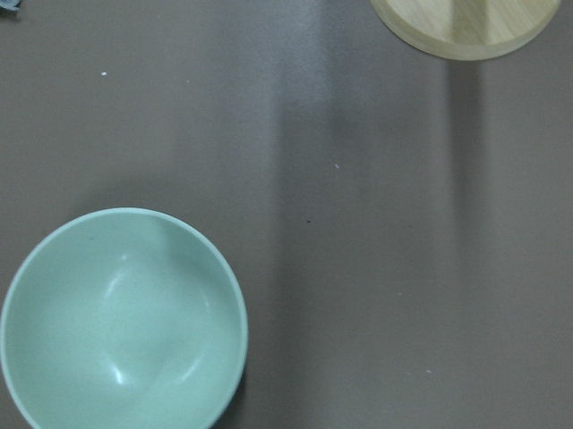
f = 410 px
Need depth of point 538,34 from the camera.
0.289 metres.
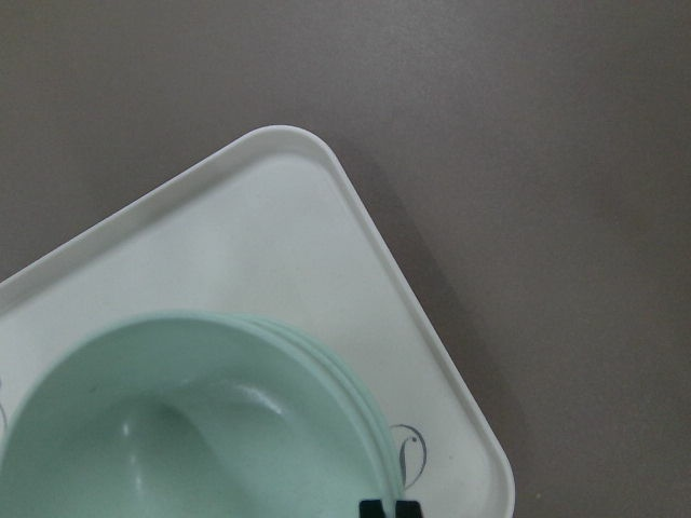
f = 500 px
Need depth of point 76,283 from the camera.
0.270 metres.
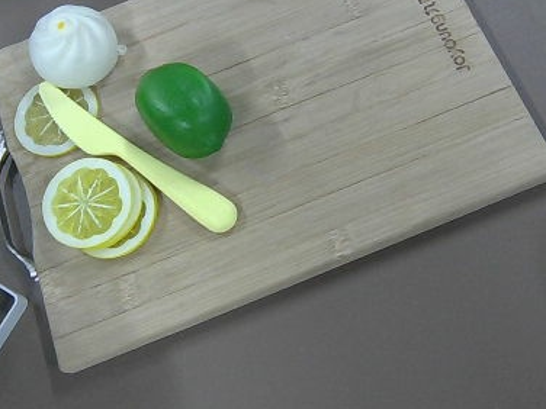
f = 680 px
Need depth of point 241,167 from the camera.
0.441 metres.
